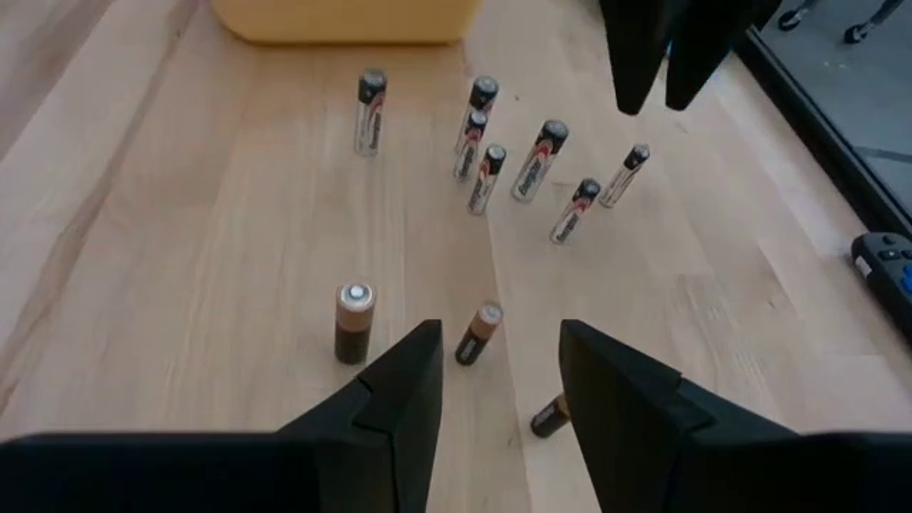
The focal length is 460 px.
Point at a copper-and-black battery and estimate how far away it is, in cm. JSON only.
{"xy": [637, 157], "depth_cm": 25.7}
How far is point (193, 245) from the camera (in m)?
0.21
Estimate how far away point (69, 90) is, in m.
0.24
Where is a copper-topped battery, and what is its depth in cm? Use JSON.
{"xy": [489, 315], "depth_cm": 17.2}
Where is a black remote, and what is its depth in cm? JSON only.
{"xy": [881, 250], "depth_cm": 29.6}
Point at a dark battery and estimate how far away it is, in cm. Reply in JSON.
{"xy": [556, 133], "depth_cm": 23.8}
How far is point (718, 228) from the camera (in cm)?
30.0
